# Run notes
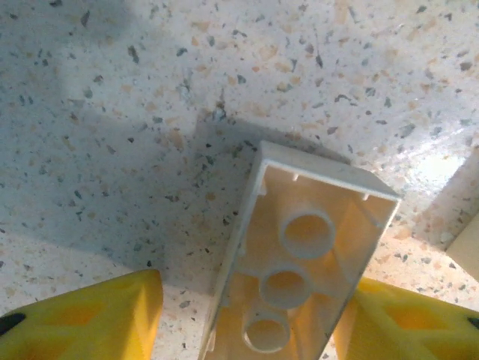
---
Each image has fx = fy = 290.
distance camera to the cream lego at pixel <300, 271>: 7.2 cm.
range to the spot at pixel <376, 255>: 9.4 cm.
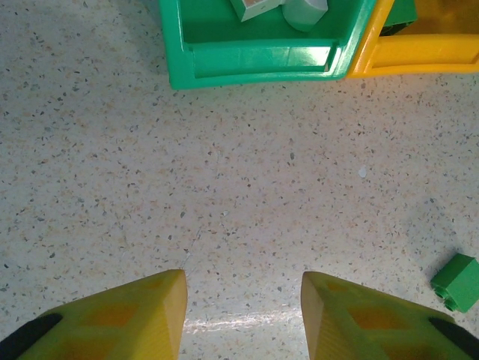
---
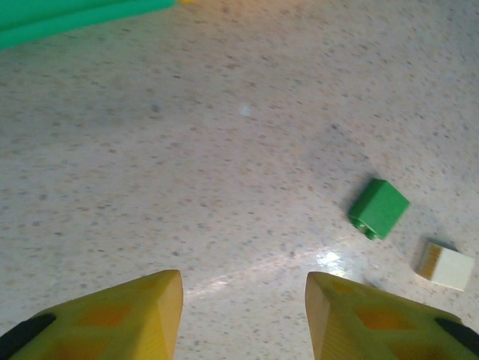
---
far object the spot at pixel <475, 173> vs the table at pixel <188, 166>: The spot at pixel <475, 173>.
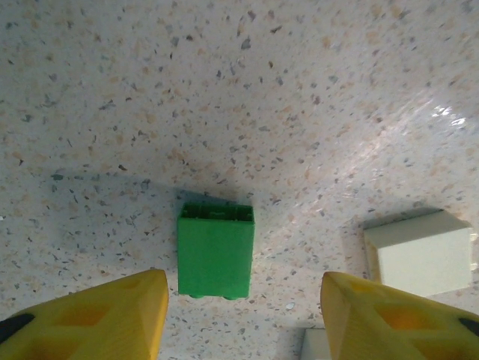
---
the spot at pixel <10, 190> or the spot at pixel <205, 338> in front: The spot at pixel <10, 190>.
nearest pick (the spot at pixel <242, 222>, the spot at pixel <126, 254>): The spot at pixel <242, 222>.
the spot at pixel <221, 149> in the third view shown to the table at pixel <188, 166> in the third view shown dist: 2.7 cm.
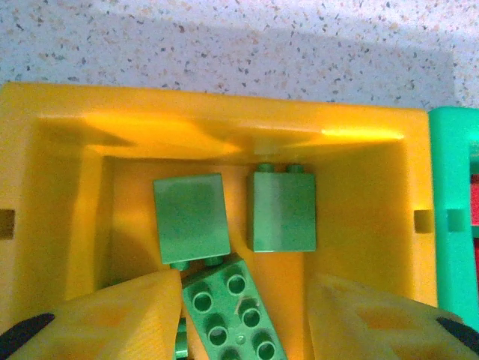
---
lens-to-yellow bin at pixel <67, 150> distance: 8.9 cm.
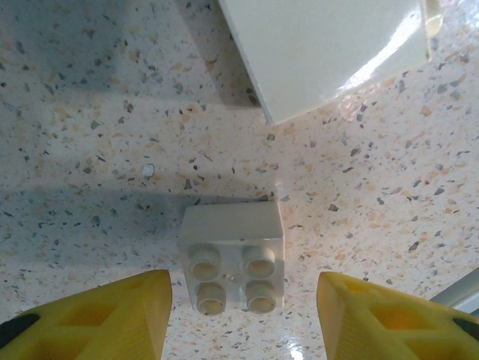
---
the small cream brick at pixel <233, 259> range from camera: 8.7 cm.
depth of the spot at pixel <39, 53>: 7.7 cm.
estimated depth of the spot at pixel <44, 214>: 10.4 cm.
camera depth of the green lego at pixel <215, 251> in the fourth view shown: 12.2 cm.
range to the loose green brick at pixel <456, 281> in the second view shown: 24.5 cm.
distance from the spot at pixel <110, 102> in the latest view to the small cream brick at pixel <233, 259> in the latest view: 5.8 cm.
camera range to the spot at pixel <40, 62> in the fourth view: 11.1 cm.
